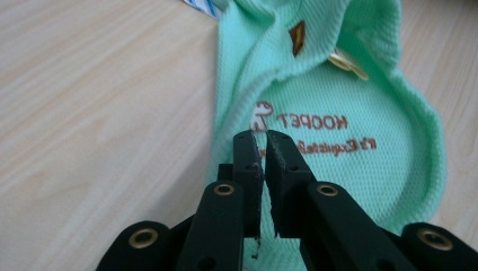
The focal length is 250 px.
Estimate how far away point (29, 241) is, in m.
0.112
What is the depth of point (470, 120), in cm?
16.7
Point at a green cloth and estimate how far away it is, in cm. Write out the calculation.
Location: (362, 125)
Opposite edges: (216, 109), (439, 117)
Apparent size = sqrt((439 - 216)^2 + (117 - 109)^2) = 223 px
Actual size: about 13.1 cm
Depth = focal length * actual size / apparent size = 250 * 13.1 / 223 = 14.7 cm
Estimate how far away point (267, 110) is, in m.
0.142
